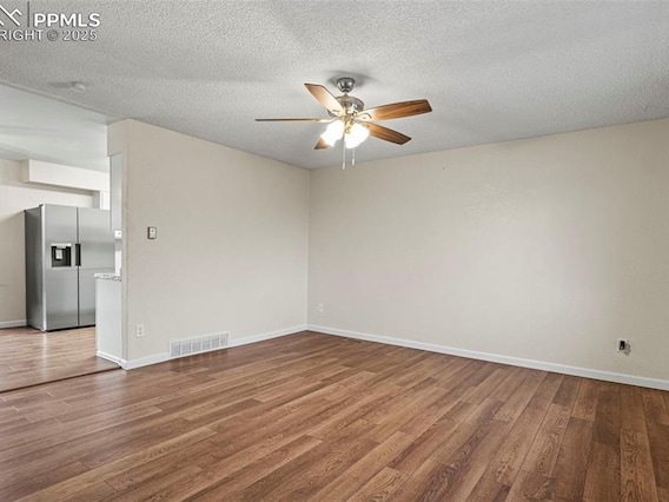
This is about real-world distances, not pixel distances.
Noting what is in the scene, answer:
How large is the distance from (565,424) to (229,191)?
4265mm

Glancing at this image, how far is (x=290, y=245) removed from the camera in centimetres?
580

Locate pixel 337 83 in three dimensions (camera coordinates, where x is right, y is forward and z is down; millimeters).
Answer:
(21, 2876, -1291)

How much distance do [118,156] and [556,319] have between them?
16.5 ft

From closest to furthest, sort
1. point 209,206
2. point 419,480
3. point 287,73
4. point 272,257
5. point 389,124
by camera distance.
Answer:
1. point 419,480
2. point 287,73
3. point 389,124
4. point 209,206
5. point 272,257

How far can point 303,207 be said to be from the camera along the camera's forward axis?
602 centimetres

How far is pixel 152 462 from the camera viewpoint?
216 cm

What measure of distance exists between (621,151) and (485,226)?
1464 millimetres

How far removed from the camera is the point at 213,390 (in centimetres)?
331

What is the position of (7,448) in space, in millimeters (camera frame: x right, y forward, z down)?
(-2009, 2268, 1212)

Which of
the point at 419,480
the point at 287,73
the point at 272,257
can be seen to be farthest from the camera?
the point at 272,257

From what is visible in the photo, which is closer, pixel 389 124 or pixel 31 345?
pixel 389 124

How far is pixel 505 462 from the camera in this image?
2.27m

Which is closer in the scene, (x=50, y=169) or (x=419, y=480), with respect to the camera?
(x=419, y=480)

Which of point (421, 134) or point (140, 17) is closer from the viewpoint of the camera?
point (140, 17)

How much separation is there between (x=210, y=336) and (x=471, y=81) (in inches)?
155

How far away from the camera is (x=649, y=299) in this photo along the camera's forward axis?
3.63 meters

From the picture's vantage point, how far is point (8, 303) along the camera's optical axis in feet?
19.5

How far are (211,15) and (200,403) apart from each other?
276 cm

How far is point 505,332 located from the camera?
172 inches

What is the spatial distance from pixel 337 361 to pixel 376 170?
2720mm

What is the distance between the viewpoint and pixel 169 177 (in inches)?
166

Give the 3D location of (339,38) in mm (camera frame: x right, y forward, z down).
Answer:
(31, 2303, -1310)
